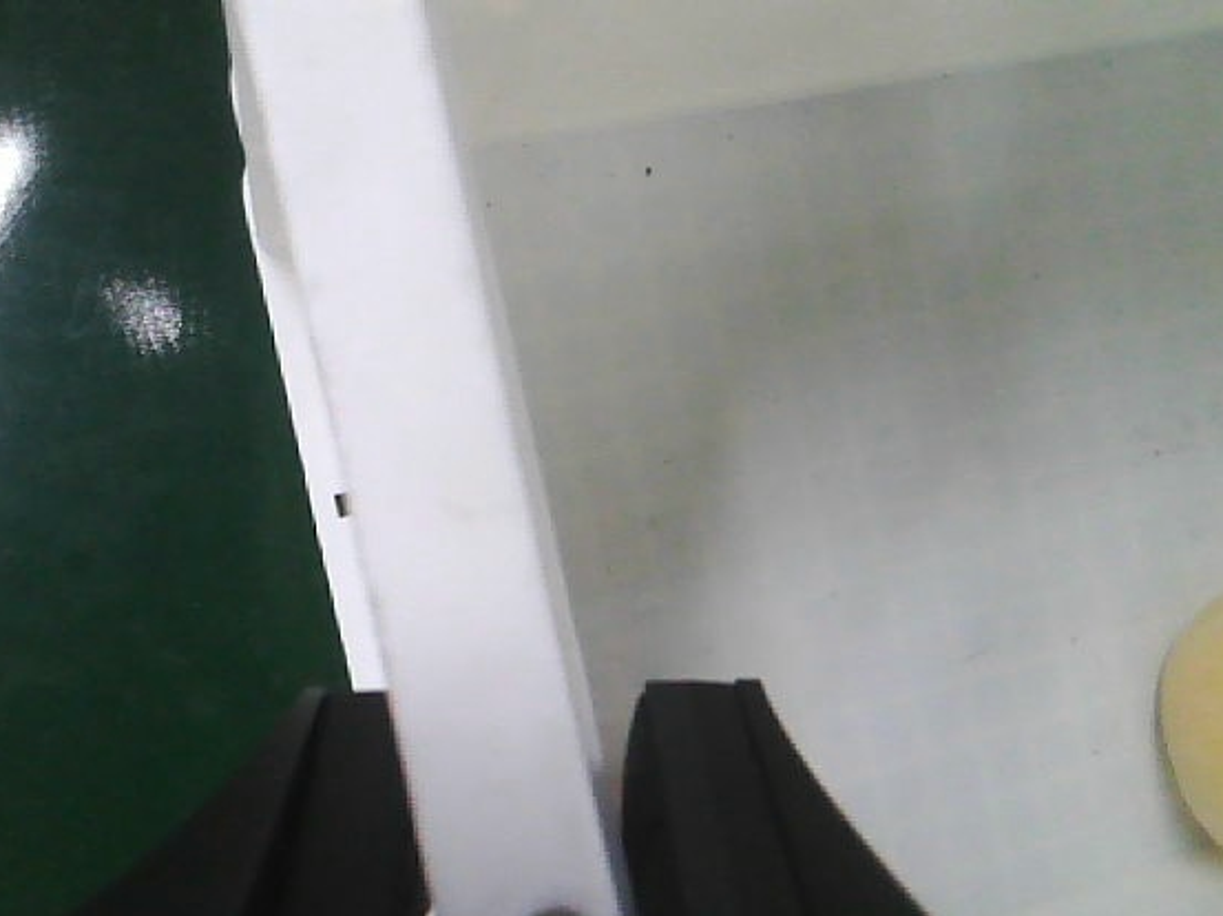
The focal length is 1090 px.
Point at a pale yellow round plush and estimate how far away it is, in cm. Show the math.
Pixel: (1213, 675)
Edges: (1213, 602), (1213, 837)
Size in pixels = 837 - 602 = 235 px
Physical size ≈ 6.9 cm
Depth = focal length * physical size / size in pixels = 1090 * 6.9 / 235 = 32.0 cm
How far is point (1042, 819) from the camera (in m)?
0.327
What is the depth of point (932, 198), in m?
0.334
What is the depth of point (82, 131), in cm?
38.5
